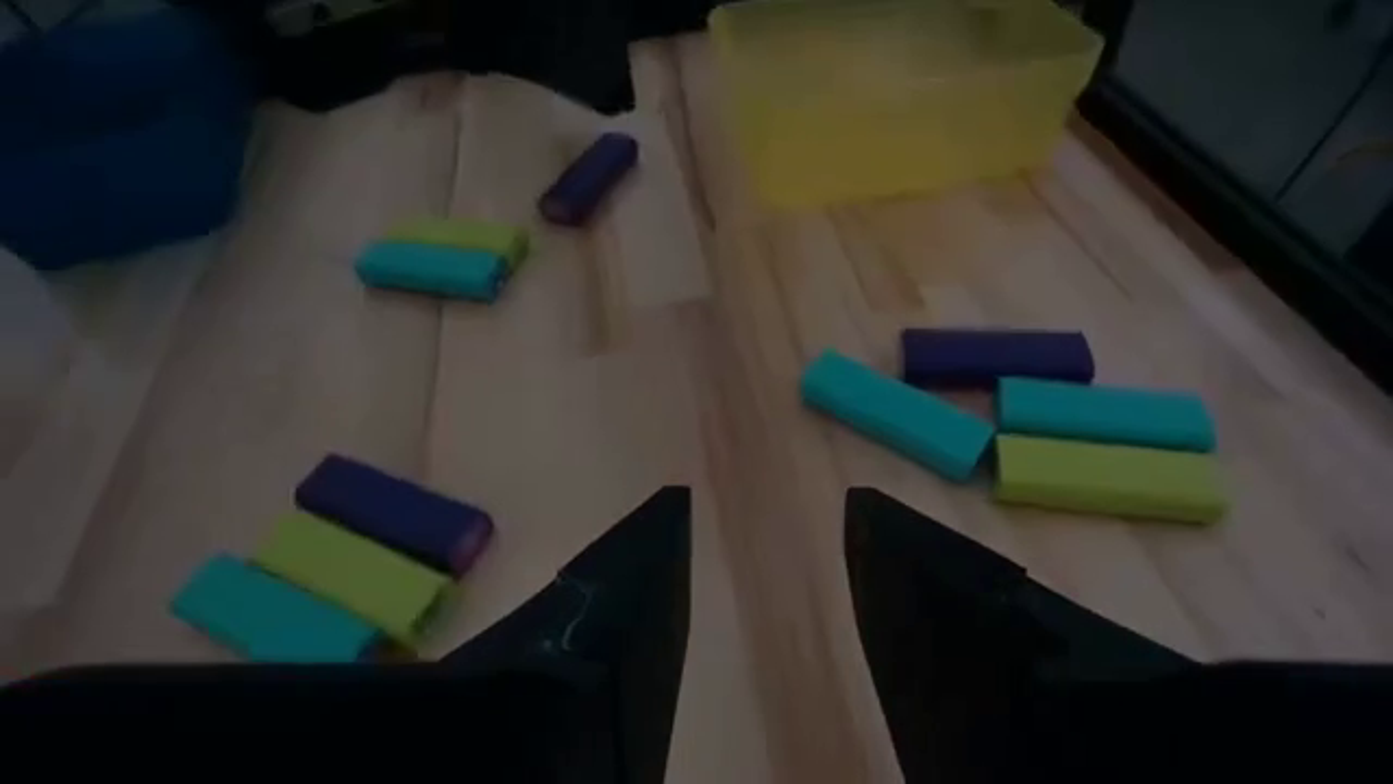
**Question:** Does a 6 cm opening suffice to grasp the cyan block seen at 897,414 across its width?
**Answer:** Yes

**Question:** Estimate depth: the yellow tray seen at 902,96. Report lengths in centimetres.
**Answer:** About 34.3 cm.

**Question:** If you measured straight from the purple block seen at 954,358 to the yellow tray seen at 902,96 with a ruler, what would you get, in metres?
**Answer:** Looks like 0.140 m.

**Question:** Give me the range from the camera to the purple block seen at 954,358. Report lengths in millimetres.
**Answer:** The purple block seen at 954,358 sits about 291 mm away.

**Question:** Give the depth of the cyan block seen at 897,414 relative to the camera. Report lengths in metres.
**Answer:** About 0.274 m from the camera.

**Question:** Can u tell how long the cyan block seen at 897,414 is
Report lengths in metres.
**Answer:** It's 0.076 m long.

